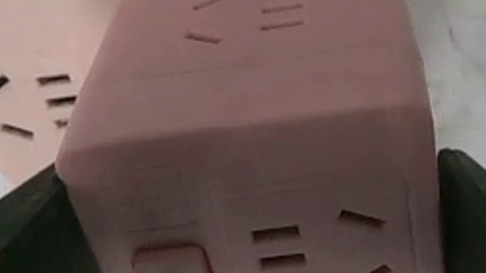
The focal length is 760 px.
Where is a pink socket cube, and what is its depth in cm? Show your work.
Location: (250, 163)
Endpoints: (66, 184), (431, 144)
Size in the image = sqrt((431 - 66)**2 + (184 - 144)**2) = 367 px
Actual size ~ 5.7 cm
Distance from the camera = focal length * actual size / size in the image = 760 * 5.7 / 367 = 11.8 cm
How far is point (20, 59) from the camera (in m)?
0.176
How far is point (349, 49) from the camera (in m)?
0.126
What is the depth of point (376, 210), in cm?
12.1
